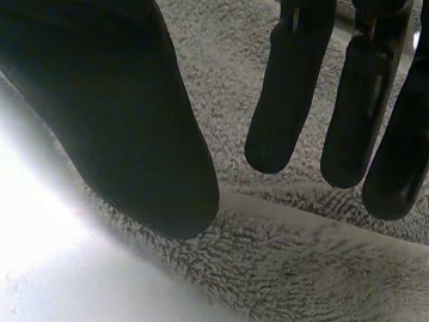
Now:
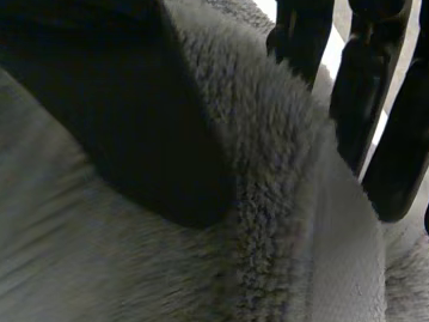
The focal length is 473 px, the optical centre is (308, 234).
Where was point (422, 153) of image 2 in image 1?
on the gripper
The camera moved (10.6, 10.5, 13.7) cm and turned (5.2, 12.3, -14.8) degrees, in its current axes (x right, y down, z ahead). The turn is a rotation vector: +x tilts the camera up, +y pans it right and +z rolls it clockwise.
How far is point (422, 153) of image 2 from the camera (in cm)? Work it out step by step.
Match in image 1: it moves with the camera, so can't triangulate
Depth by eye ≈ 12.8 cm
